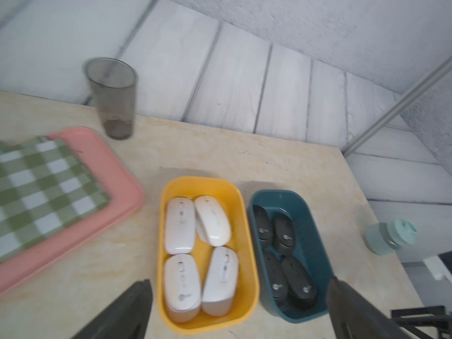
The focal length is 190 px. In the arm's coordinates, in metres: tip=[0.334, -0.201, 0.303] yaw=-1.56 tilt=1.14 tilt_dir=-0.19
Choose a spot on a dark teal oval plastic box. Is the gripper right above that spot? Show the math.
Dark teal oval plastic box: at (278, 201)
Going straight down, the gripper lands at: (166, 312)
Gap right in the image ≈ 0.233 m
Gap up in the image ≈ 0.223 m
Image right, in the arm's axes = (cos(yaw), sin(yaw)) = (cos(-1.56), sin(-1.56)) = (0.011, -1.000)
Image up, in the arm's axes = (-sin(yaw), cos(yaw)) = (1.000, 0.011)
Move = gap right * image right + gap up * image up = 0.233 * (0.011, -1.000) + 0.223 * (1.000, 0.011) = (0.226, -0.231) m
New position = tip + move = (0.334, -0.201) + (0.226, -0.231) = (0.560, -0.432) m
Length of the move = sqrt(0.226^2 + (-0.231)^2) = 0.323 m
Lined up (within 0.02 m)? 0.323 >= 0.02, so no
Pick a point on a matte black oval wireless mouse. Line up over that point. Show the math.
Matte black oval wireless mouse: at (260, 214)
Going straight down, the gripper lands at: (166, 312)
Gap right in the image ≈ 0.180 m
Gap up in the image ≈ 0.180 m
Image right, in the arm's axes = (cos(yaw), sin(yaw)) = (cos(-1.56), sin(-1.56)) = (0.011, -1.000)
Image up, in the arm's axes = (-sin(yaw), cos(yaw)) = (1.000, 0.011)
Move = gap right * image right + gap up * image up = 0.180 * (0.011, -1.000) + 0.180 * (1.000, 0.011) = (0.182, -0.178) m
New position = tip + move = (0.334, -0.201) + (0.182, -0.178) = (0.516, -0.379) m
Length of the move = sqrt(0.182^2 + (-0.178)^2) = 0.255 m
Lined up to begin with (within 0.02 m)? 0.255 >= 0.02, so no
